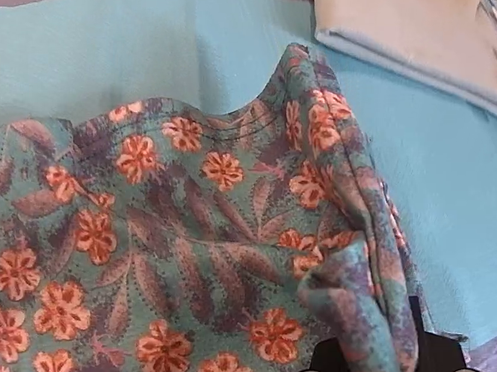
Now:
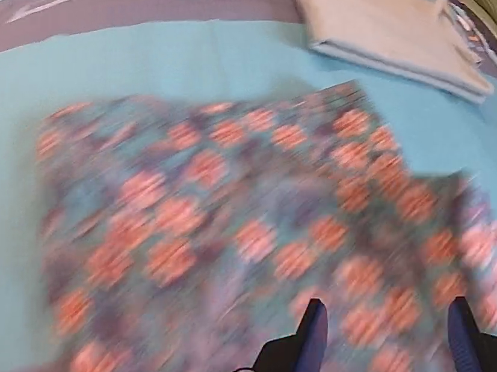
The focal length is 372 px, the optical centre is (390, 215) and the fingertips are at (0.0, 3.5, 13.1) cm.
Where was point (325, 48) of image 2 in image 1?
[334, 41]
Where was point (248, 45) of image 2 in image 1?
[231, 28]
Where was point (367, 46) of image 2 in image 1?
[388, 42]
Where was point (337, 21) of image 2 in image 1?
[353, 5]
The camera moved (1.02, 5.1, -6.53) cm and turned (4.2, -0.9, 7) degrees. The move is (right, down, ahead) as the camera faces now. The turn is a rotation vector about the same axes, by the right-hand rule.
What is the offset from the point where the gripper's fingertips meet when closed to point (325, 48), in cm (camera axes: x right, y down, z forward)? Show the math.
In image 1: (334, 41)
Lens distortion: too large to triangulate
Estimated depth ≈ 28.4 cm
Right of the camera ≈ -5.5 cm
Down from the camera ≈ -13.8 cm
From the fingertips = (right, down, depth) − fingertips = (-5.5, -13.8, 28.4) − (0.0, 3.5, 13.1) = (-5.5, -17.3, 15.3) cm
Between the fingers? no
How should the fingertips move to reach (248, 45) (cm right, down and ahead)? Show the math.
In image 1: (231, 28)
Lens distortion: too large to triangulate
Estimated depth ≈ 26.1 cm
Right of the camera ≈ -11.5 cm
Down from the camera ≈ -13.7 cm
From the fingertips = (right, down, depth) − fingertips = (-11.5, -13.7, 26.1) − (0.0, 3.5, 13.1) = (-11.5, -17.2, 13.0) cm
Between the fingers? no
